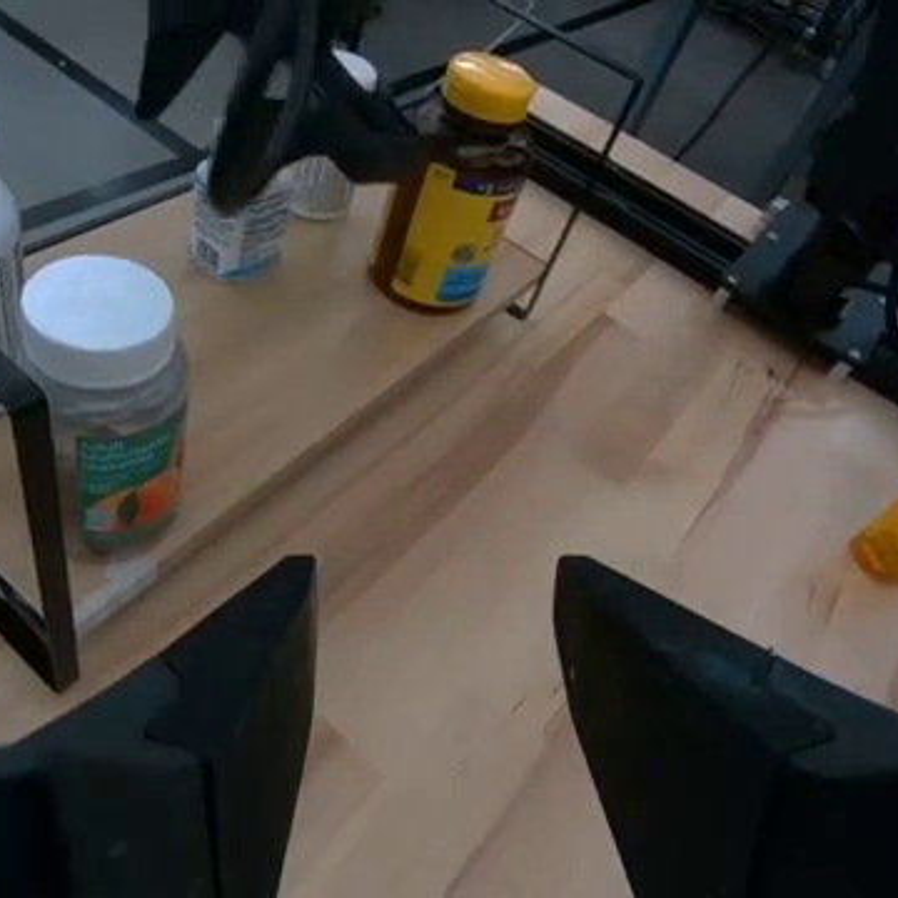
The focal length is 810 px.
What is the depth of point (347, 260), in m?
0.512
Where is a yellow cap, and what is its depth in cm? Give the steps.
Location: (492, 86)
Edges: (448, 74), (531, 102)
Size in pixels = √((531 − 448)² + (102 − 74)²) = 88 px
Actual size ≈ 4.5 cm
Distance from the camera = focal length × actual size / size in pixels = 810 × 4.5 / 88 = 41.4 cm
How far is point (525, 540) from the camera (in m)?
0.462
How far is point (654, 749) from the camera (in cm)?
7.9
